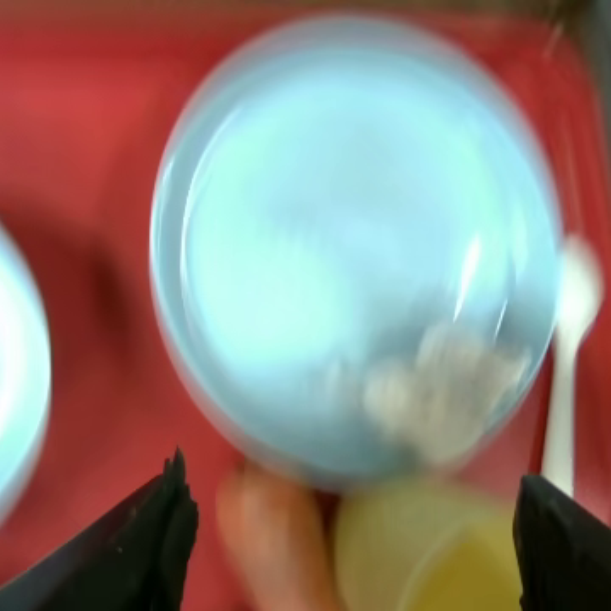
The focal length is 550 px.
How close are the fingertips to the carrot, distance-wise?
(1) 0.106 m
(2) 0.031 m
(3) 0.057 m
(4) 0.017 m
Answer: 1
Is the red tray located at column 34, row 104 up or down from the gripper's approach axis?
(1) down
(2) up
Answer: 2
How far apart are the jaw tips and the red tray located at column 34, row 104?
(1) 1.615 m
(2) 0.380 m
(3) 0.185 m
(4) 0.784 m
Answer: 3
